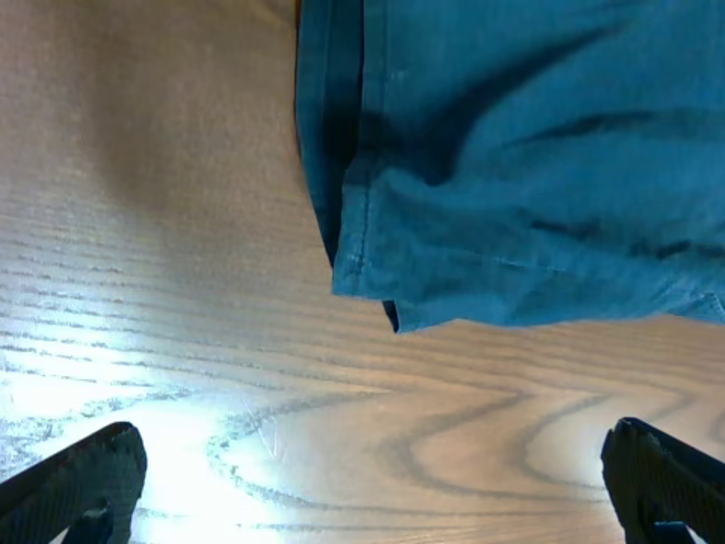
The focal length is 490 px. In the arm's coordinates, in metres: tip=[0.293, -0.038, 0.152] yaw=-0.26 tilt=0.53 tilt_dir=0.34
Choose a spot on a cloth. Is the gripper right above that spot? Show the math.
Cloth: at (645, 153)
Where the gripper would land: (228, 288)
Offset right in the image ≈ 0.271 m
Offset up in the image ≈ 0.076 m
Image right, in the arm's axes = (cos(yaw), sin(yaw)) = (cos(-0.26), sin(-0.26)) = (0.966, -0.257)
Image up, in the arm's axes = (-sin(yaw), cos(yaw)) = (0.257, 0.966)
Move = offset right × image right + offset up × image up = 0.271 × (0.966, -0.257) + 0.076 × (0.257, 0.966) = (0.281, 0.004) m
Goal = tip + move = (0.293, -0.038) + (0.281, 0.004) = (0.574, -0.034) m
Distance to move = √(0.281² + 0.004²) = 0.281 m
Lined up (within 0.02 m)? 0.281 ≥ 0.02, so no
